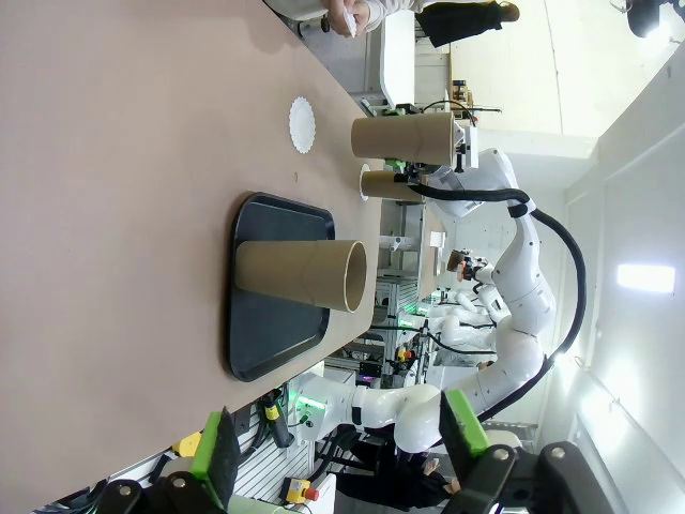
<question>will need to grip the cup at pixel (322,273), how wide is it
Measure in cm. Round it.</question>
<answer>7 cm</answer>
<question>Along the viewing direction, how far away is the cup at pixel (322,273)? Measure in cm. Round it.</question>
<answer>43 cm</answer>
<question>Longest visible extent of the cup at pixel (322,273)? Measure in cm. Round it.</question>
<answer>17 cm</answer>
